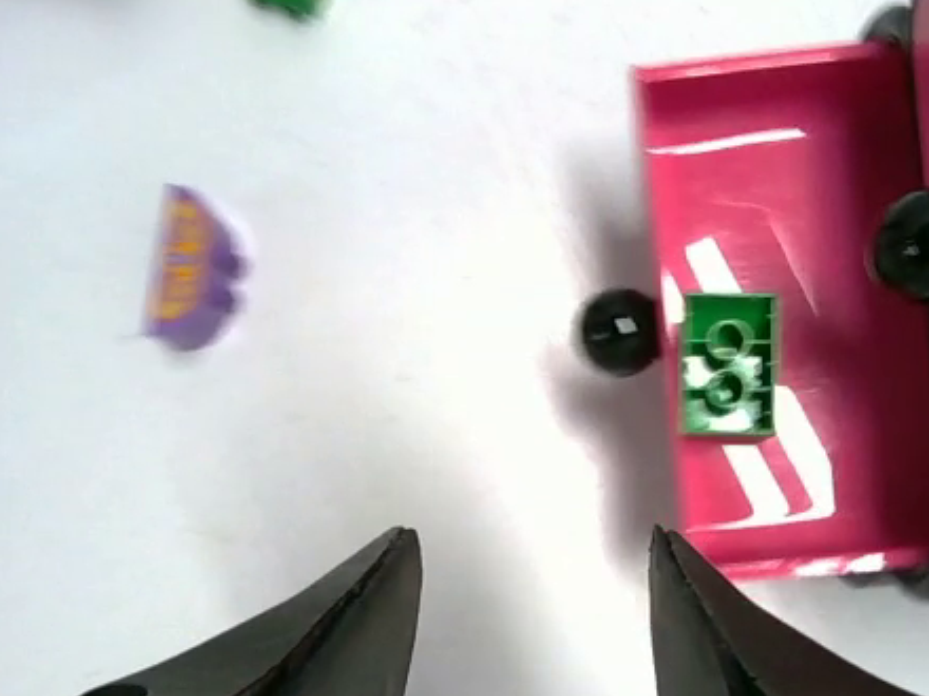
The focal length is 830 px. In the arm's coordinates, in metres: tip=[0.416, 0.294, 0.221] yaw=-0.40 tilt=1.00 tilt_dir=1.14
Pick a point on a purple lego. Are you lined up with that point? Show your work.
Purple lego: at (199, 264)
Going straight down, the gripper lands at: (531, 551)
Gap right in the image ≈ -0.135 m
Gap up in the image ≈ 0.113 m
Image right, in the arm's axes = (cos(yaw), sin(yaw)) = (cos(-0.40), sin(-0.40)) = (0.921, -0.389)
Image up, in the arm's axes = (-sin(yaw), cos(yaw)) = (0.389, 0.921)
Move = gap right * image right + gap up * image up = -0.135 * (0.921, -0.389) + 0.113 * (0.389, 0.921) = (-0.080, 0.157) m
Target = tip + move = (0.416, 0.294) + (-0.080, 0.157) = (0.336, 0.451) m
Distance to move = sqrt((-0.080)^2 + 0.157^2) = 0.176 m
Lined up (within 0.02 m)? 0.176 >= 0.02, so no
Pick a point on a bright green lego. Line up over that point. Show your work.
Bright green lego: at (729, 340)
Going straight down, the gripper lands at: (531, 551)
Gap right in the image ≈ 0.065 m
Gap up in the image ≈ 0.071 m
Image right, in the arm's axes = (cos(yaw), sin(yaw)) = (cos(-0.40), sin(-0.40)) = (0.921, -0.389)
Image up, in the arm's axes = (-sin(yaw), cos(yaw)) = (0.389, 0.921)
Move = gap right * image right + gap up * image up = 0.065 * (0.921, -0.389) + 0.071 * (0.389, 0.921) = (0.087, 0.040) m
Target = tip + move = (0.416, 0.294) + (0.087, 0.040) = (0.503, 0.334) m
Distance to move = sqrt(0.087^2 + 0.040^2) = 0.096 m
Lined up before moving (within 0.02 m)? 0.096 >= 0.02, so no
